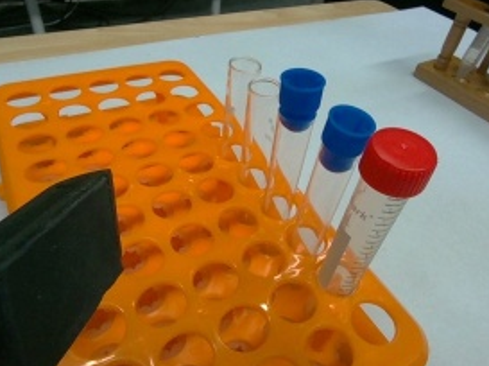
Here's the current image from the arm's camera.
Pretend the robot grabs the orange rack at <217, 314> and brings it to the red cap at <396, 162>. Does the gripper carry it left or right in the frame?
right

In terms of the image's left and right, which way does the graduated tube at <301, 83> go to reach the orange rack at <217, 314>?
left

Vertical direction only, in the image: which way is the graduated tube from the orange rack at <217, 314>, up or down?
up

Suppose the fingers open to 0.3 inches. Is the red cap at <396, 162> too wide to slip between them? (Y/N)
Y

